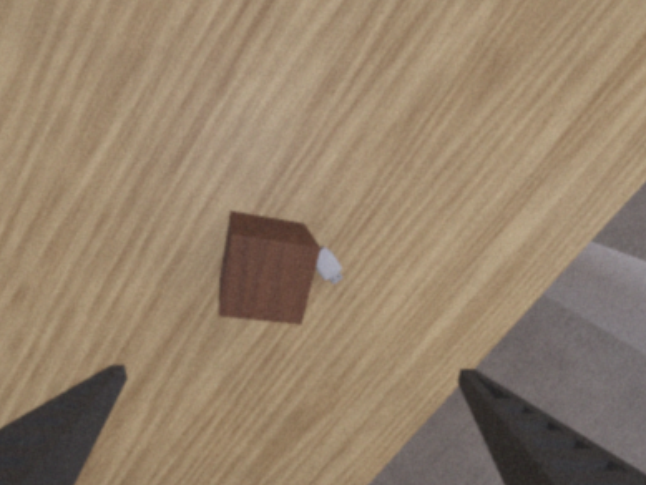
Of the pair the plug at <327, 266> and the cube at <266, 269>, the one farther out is the plug.
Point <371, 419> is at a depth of 29.7 cm.
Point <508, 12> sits 22.0 cm from the camera.
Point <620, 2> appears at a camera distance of 23.3 cm.
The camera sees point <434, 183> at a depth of 24.3 cm.
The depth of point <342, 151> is 22.2 cm.
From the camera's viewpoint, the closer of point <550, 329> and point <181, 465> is point <181, 465>.
